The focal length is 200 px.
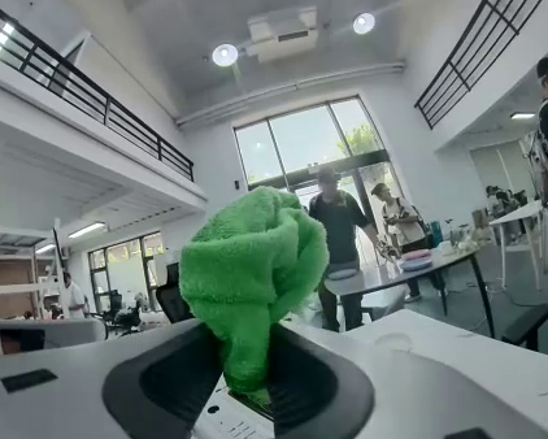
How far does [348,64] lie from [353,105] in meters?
1.017

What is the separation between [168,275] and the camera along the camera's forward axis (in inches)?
47.76

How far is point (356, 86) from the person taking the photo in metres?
4.254

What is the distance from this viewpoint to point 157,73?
3.223 meters

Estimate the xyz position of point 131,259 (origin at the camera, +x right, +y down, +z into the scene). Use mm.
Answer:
(-3712, 1060, 4286)

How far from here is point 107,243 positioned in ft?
13.953

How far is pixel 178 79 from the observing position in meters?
3.737

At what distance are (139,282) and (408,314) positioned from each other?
5434mm

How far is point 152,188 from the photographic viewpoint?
2.510m

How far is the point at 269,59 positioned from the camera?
3.602 metres

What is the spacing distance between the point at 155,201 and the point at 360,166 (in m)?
4.485

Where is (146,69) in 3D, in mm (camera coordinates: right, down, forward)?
(-2507, -3131, 2904)

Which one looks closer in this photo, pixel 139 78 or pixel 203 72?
pixel 139 78

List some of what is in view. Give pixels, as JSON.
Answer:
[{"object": "cloth", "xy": [255, 263]}]

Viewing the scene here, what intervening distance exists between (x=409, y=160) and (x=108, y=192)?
5892 millimetres

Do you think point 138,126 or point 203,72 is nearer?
point 138,126

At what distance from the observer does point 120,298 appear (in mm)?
3836
